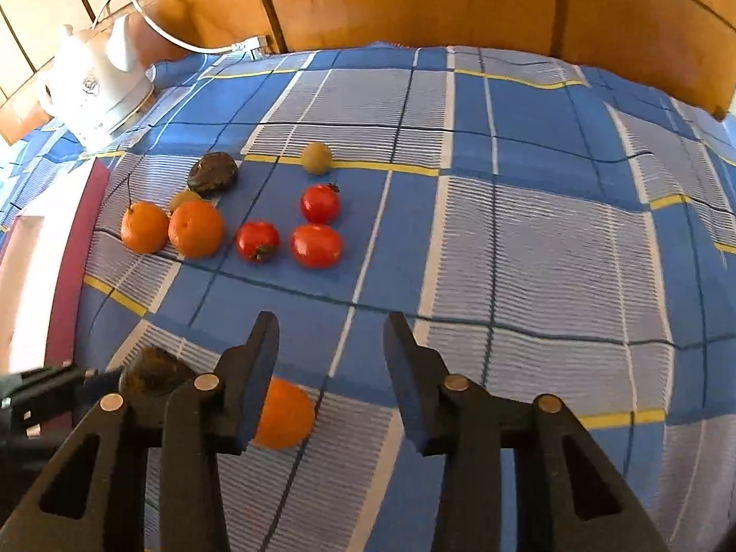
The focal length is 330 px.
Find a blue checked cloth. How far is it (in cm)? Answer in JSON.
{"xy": [559, 223], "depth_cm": 17.7}
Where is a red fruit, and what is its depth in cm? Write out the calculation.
Position in the image: (320, 201)
Edge pixels: (300, 203), (339, 203)
Apparent size = 339 - 300 = 39 px
True size ≈ 2.6 cm
Depth = focal length · true size / apparent size = 330 · 2.6 / 39 = 22.0 cm
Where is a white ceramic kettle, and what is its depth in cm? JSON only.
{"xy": [97, 82], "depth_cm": 31.6}
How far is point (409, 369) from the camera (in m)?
0.08
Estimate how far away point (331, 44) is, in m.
0.40
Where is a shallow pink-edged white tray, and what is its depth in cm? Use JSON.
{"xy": [50, 223], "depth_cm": 24.5}
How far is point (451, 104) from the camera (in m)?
0.26
